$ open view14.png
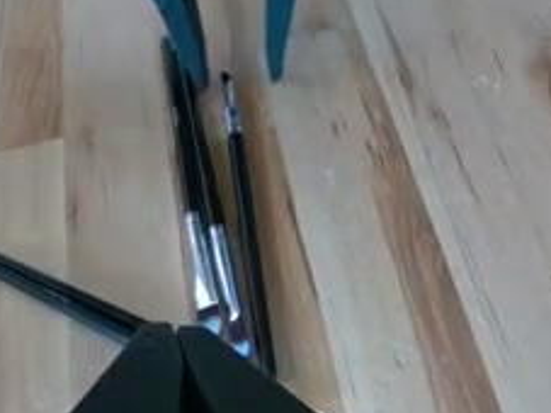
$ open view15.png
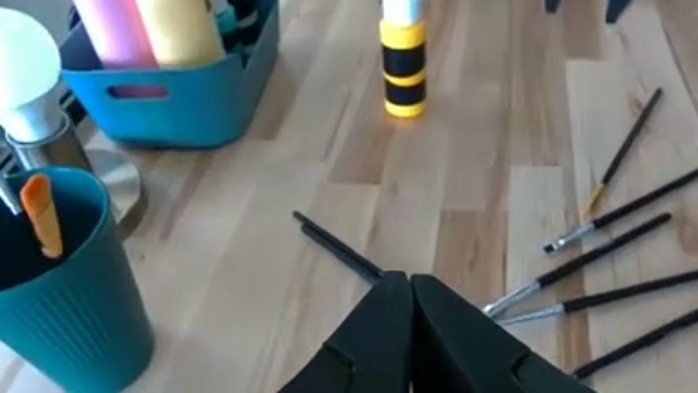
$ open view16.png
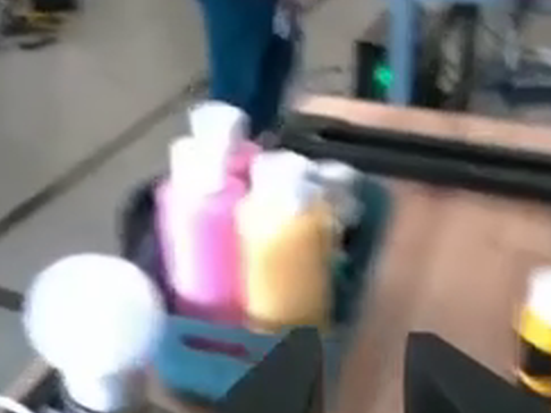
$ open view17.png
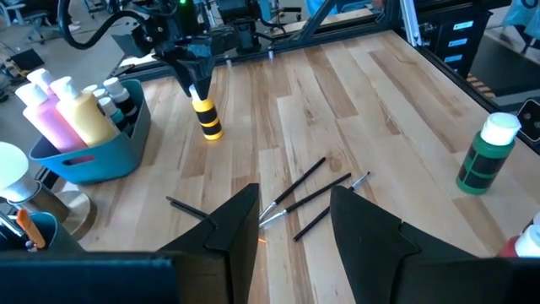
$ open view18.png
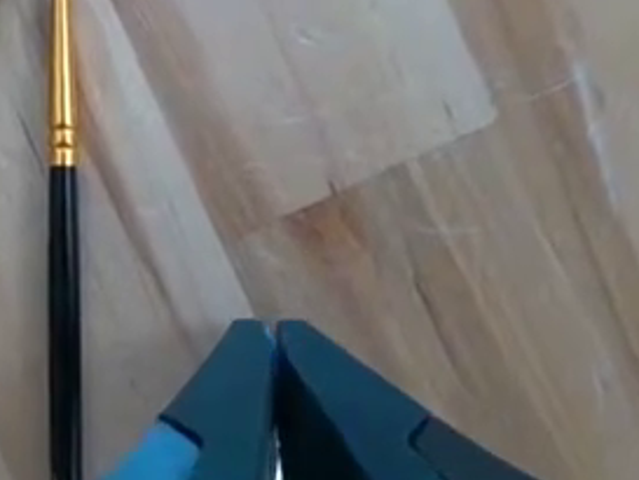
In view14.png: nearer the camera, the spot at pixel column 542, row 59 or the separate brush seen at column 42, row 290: the separate brush seen at column 42, row 290
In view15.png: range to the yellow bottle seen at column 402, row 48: 43 centimeters
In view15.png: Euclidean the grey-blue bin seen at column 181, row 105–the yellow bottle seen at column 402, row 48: 17 centimeters
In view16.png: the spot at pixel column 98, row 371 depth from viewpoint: 33 centimeters
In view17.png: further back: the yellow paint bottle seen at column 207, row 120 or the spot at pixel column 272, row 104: the spot at pixel column 272, row 104
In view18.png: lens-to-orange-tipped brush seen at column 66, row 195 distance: 11 centimeters
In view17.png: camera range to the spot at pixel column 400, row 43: 61 centimeters
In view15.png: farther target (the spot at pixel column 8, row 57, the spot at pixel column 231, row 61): the spot at pixel column 231, row 61
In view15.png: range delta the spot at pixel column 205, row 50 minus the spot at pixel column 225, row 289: 6 centimeters
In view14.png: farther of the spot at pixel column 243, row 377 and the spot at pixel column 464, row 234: the spot at pixel column 464, row 234
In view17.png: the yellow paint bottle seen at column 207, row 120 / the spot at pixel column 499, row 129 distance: 38 centimeters
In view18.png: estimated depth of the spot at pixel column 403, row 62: 11 centimeters
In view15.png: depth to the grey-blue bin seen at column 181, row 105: 43 centimeters
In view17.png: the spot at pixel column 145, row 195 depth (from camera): 41 centimeters
